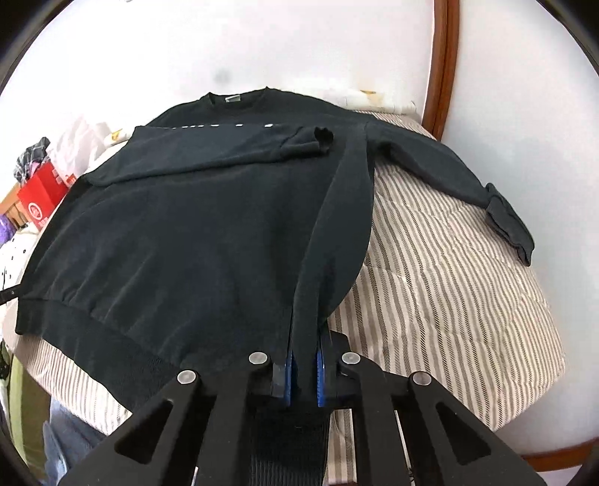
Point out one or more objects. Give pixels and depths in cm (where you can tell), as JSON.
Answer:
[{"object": "black sweatshirt", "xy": [180, 239], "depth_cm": 22.0}, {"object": "striped bed", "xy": [449, 292]}]

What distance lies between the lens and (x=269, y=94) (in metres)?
0.440

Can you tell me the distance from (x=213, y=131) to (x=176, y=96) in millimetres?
310

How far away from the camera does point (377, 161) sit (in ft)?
0.996

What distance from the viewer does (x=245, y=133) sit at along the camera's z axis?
0.333 metres

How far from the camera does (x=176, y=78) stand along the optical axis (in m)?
0.427

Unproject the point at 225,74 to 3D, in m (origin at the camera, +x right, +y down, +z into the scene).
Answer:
(-0.200, -0.463, 0.447)

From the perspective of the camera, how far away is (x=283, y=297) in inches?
7.04

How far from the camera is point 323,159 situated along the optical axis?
0.982 ft

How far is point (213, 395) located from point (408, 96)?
0.713 meters

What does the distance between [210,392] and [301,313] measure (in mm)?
64

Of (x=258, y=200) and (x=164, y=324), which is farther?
(x=258, y=200)

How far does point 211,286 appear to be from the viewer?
0.613 feet

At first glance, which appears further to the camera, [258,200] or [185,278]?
[258,200]

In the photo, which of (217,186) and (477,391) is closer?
(477,391)

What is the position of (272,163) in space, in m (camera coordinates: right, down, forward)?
(-0.041, -0.121, 0.299)

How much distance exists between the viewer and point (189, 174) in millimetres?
291

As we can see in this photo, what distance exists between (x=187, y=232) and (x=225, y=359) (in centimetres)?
14.3
